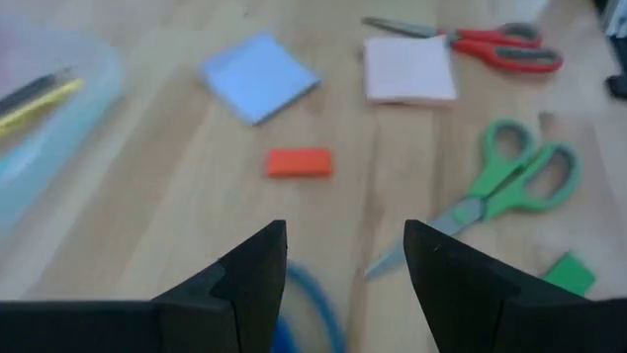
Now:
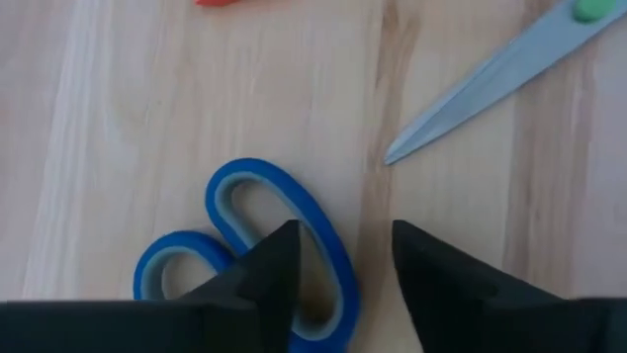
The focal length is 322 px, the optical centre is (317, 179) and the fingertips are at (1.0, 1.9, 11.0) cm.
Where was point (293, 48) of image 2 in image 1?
[315, 208]
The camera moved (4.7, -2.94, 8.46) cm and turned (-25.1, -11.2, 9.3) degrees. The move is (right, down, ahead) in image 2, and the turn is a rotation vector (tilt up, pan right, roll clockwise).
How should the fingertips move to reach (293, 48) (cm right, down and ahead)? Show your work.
In image 1: (315, 208)
Lens distortion: small
Without the rotation = (315, 208) rotated by (25.1, 11.2, -9.3) degrees = (374, 56)
Shift in x = 374 - 293 = 81 px
Pixels from centre = 374 - 317 = 57 px
Depth = (focal length * move right - pixels from centre * move ahead) / shift = (322 * 4.7 - 57 * 8.46) / 81 = (1513.4 - 482.22) / 81 = 1031.18 / 81 = 12.7 cm
Right of the camera = (x - centre x) * depth / focal length = (293 - 317) * 12.7 / 322 = -0.9 cm
Down from the camera = (y - centre y) * depth / focal length = (48 - 179) * 12.7 / 322 = -5.2 cm
Offset = (right, down, depth) - fingertips = (-0.9, -5.2, 12.7) - (1.0, 1.9, 11.0) = (-1.9, -7.1, 1.7) cm
Is that point where the fingertips would close? no
